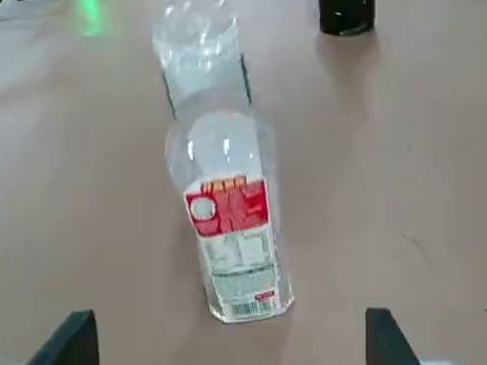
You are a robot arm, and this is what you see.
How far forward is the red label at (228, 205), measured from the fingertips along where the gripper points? Around 3.2in forward.
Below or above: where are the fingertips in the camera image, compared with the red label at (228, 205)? In the camera image, the fingertips are below the red label at (228, 205).
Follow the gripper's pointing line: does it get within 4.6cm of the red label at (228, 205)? yes
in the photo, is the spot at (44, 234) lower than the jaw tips No.
